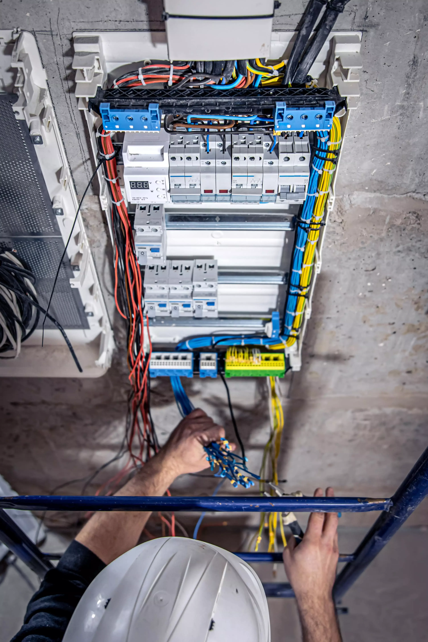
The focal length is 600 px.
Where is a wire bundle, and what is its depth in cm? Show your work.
Pixel: (131, 314)
Opposite edges: (108, 132), (144, 461)
Size in the image = √((144 − 108)² + (461 − 132)²) = 331 px
Physical size ≈ 47.9 cm
Depth = focal length × physical size / size in the image = 600 × 47.9 / 331 = 86.8 cm
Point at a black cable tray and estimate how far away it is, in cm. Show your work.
Pixel: (215, 99)
Opposite edges: (88, 101), (344, 99)
Size in the image = √((344 − 88)² + (101 − 99)²) = 256 px
Physical size ≈ 28.3 cm
Depth = focal length × physical size / size in the image = 600 × 28.3 / 256 = 66.3 cm
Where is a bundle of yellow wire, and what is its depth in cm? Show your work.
Pixel: (314, 228)
Opposite edges: (289, 345), (337, 118)
Size in the image = √((337 − 289)² + (345 − 118)²) = 232 px
Physical size ≈ 29.2 cm
Depth = focal length × physical size / size in the image = 600 × 29.2 / 232 = 75.5 cm
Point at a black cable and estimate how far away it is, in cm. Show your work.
Pixel: (65, 250)
Opposite edges: (42, 345), (101, 160)
Size in the image = √((101 − 42)² + (345 − 160)²) = 194 px
Physical size ≈ 25.4 cm
Depth = focal length × physical size / size in the image = 600 × 25.4 / 194 = 78.6 cm
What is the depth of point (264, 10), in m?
0.60
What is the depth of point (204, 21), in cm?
59.9
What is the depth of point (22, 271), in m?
0.81
